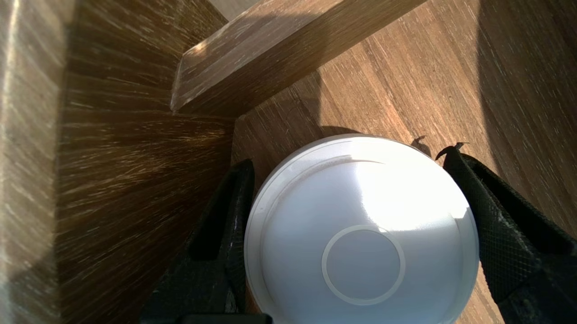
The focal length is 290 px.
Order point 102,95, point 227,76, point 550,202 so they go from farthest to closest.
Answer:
point 550,202, point 227,76, point 102,95

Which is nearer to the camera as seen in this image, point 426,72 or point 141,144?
point 141,144

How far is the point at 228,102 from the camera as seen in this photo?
119 millimetres

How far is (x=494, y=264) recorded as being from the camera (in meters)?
0.076

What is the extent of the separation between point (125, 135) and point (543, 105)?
6.92 inches

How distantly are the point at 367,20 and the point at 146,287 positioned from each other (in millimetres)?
126

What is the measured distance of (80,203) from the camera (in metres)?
0.063

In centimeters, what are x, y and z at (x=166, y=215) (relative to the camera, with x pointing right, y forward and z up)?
(-4.4, 10.1, -1.8)

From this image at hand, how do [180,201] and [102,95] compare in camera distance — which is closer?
[102,95]

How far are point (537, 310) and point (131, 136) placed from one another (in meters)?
0.108

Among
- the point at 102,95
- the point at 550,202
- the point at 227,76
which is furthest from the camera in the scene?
the point at 550,202

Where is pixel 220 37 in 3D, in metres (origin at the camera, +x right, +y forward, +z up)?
(-0.022, 0.091, 0.040)

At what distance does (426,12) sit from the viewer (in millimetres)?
139

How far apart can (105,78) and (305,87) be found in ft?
0.320

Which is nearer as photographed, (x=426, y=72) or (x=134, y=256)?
(x=134, y=256)

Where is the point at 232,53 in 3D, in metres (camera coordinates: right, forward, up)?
(-0.018, 0.091, 0.035)

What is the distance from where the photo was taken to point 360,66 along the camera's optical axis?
143 millimetres

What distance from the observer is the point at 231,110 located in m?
0.133

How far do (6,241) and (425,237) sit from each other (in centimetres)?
9.4

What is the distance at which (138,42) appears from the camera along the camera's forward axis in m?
0.073

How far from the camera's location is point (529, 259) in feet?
0.212

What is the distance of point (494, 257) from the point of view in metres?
0.076
